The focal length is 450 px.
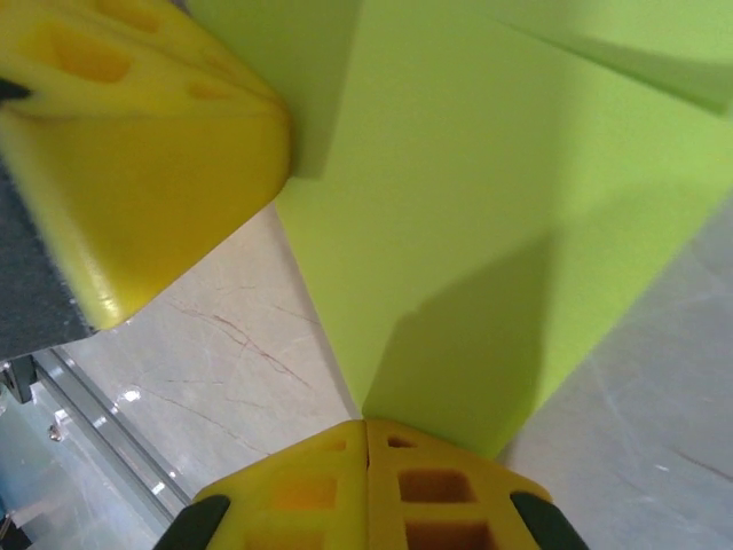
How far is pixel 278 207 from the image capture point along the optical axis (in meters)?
0.082

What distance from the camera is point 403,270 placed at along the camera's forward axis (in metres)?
0.071

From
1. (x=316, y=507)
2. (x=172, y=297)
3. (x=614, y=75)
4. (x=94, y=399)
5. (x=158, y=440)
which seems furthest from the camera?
(x=94, y=399)

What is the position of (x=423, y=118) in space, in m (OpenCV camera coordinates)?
(0.008, -0.021, 0.060)

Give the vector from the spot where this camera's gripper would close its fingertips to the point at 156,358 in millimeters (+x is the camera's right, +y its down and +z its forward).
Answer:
(-68, -9, 52)

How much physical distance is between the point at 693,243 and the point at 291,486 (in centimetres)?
6.4

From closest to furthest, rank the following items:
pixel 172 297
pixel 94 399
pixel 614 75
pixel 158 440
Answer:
pixel 614 75, pixel 172 297, pixel 158 440, pixel 94 399

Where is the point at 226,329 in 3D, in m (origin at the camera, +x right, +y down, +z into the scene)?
(-0.034, 0.013, 0.113)

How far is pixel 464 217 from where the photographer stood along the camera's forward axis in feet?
0.202

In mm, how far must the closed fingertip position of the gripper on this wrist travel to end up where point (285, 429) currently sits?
29

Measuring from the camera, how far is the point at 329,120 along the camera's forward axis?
69 mm

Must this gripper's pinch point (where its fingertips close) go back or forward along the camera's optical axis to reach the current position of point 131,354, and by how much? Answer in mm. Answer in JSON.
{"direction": "forward", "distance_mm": 64}

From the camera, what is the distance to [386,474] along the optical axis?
68 millimetres

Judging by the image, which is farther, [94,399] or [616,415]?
[94,399]

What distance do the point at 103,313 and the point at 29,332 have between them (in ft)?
0.034

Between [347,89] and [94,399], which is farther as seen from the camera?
[94,399]

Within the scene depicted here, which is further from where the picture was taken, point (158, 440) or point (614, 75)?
point (158, 440)

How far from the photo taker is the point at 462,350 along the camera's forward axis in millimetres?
69

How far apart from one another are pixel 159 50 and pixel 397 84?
3.3 centimetres

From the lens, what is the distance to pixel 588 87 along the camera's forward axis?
48mm

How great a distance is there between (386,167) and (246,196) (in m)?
0.022

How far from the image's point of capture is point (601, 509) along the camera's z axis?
0.220 feet

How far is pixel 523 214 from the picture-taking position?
0.056 metres

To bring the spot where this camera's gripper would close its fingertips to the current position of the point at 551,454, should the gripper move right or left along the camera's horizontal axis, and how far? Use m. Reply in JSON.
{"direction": "right", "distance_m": 0.028}

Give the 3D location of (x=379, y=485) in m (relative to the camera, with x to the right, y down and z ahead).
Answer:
(0.003, 0.030, 0.065)

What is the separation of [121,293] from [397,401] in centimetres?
4.9
